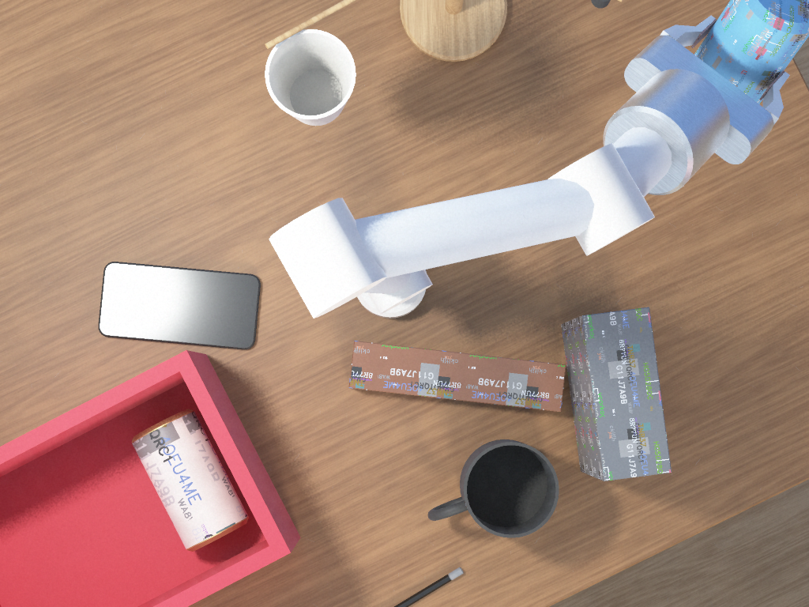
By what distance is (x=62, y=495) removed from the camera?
176.5cm

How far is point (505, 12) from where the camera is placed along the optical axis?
1.780 m

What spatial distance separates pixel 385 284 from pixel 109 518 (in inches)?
19.53

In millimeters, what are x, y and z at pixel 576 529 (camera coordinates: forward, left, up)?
(1769, -167, -219)

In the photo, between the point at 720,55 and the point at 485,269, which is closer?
the point at 720,55

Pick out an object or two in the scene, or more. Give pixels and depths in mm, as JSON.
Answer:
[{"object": "phone", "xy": [179, 305], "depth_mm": 1769}, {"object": "cup", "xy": [310, 76], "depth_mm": 1581}]

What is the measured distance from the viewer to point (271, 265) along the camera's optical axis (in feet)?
5.840

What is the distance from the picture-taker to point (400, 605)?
1758 mm

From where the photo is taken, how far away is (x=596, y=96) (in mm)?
1790

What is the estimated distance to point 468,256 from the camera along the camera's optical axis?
47.37 inches

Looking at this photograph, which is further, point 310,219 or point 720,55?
point 720,55

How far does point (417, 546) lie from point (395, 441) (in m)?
0.104

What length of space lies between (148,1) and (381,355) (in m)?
0.419

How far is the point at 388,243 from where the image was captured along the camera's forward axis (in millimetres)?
1168

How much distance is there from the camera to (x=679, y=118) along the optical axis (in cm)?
128.2

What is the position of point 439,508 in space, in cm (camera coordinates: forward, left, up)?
(173.2, -3.3, -19.5)

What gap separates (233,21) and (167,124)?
0.120 meters

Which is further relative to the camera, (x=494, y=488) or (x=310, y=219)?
(x=494, y=488)
